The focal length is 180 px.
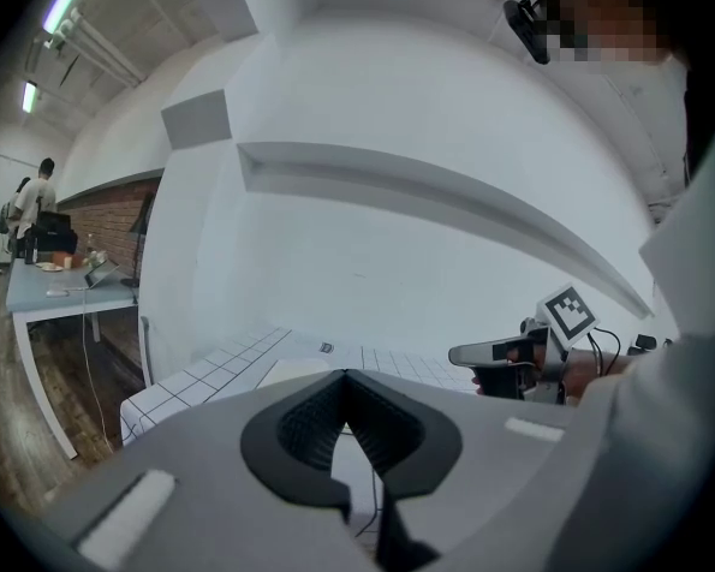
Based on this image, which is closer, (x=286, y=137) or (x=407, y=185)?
(x=286, y=137)

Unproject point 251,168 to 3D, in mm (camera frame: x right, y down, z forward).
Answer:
(-474, -536, 661)

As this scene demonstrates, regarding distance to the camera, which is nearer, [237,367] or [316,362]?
[237,367]

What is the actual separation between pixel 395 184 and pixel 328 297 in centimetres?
55.0

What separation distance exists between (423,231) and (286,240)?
565 millimetres

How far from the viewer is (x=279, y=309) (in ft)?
2.332

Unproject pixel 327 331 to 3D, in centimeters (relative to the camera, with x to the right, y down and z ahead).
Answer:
(-12.1, 18.4, 71.9)

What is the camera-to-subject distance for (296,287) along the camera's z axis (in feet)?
2.325

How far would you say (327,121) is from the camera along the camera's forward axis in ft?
1.731

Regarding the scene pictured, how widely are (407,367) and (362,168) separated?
78.4 cm

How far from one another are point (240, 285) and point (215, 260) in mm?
155

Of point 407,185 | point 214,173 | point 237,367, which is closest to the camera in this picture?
point 237,367

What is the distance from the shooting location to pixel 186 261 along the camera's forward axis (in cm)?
51.0

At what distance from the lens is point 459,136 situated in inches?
21.32

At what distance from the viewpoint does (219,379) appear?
0.299 meters

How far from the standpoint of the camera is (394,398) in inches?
2.72

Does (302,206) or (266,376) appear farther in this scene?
(302,206)

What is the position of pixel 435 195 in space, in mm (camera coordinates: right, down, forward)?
(340, -390, 706)

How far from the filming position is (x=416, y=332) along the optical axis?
73.0 centimetres

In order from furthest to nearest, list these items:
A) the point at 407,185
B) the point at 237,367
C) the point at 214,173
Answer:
the point at 407,185 → the point at 214,173 → the point at 237,367

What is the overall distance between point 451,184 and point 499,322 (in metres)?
0.661

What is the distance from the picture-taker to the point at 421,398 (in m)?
0.068

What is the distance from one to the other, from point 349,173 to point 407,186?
25.4cm
